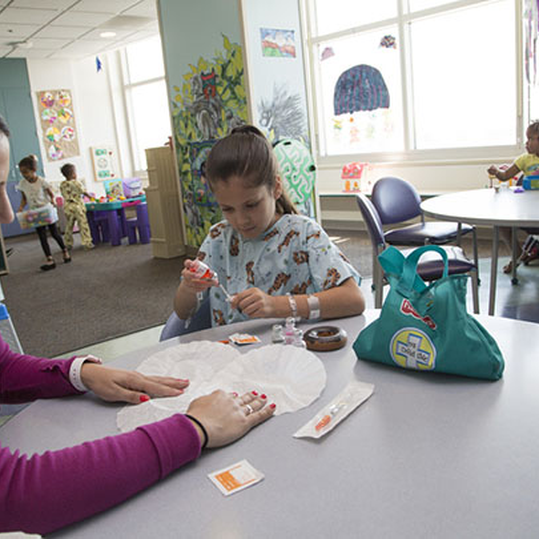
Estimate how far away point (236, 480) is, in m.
0.726
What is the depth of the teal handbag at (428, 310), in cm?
95.2
